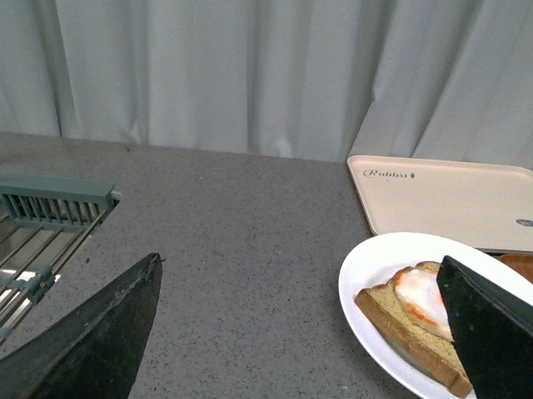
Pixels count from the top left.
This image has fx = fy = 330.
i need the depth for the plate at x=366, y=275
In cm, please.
38 centimetres
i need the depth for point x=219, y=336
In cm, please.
33 centimetres
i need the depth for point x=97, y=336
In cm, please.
7 centimetres
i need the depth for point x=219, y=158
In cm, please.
67 centimetres
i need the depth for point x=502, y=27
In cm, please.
53 centimetres
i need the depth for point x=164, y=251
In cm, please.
43 centimetres
